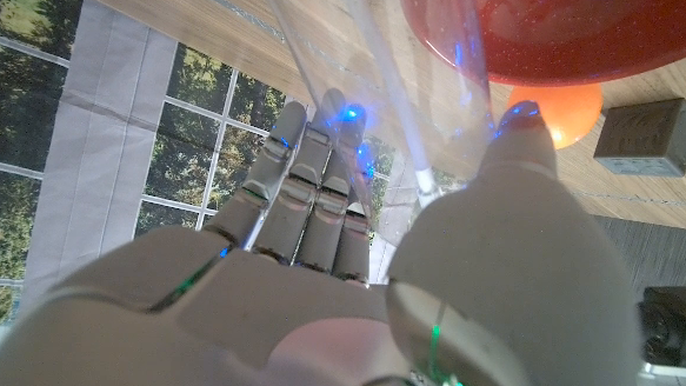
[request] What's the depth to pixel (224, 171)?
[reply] 60.9 cm
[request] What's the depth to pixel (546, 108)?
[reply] 24.1 cm
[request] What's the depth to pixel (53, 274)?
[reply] 52.4 cm
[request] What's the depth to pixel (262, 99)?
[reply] 62.5 cm
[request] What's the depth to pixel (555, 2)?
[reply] 17.2 cm
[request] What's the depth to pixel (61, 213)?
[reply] 51.9 cm
